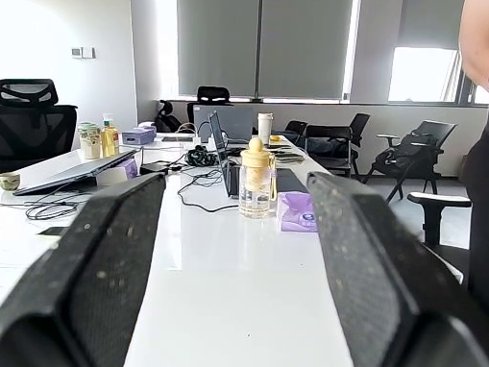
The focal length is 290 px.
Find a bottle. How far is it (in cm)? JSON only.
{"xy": [254, 178], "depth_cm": 66.3}
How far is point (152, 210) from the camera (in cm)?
9.2
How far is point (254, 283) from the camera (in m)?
0.445
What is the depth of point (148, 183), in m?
0.089
